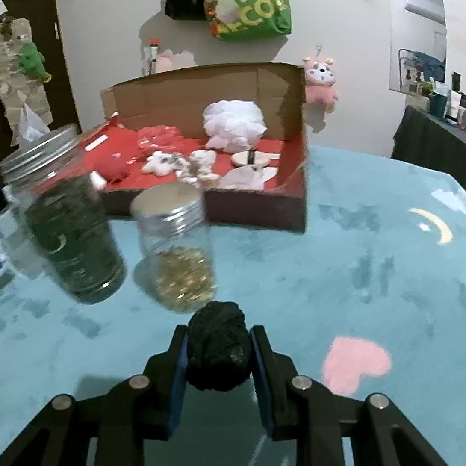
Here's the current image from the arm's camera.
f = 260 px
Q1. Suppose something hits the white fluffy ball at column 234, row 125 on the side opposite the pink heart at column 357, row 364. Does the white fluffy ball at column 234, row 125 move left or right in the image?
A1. right

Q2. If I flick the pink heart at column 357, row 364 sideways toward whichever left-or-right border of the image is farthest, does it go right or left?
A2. left

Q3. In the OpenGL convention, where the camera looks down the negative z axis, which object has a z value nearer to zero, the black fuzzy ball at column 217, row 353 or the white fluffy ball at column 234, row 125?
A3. the black fuzzy ball

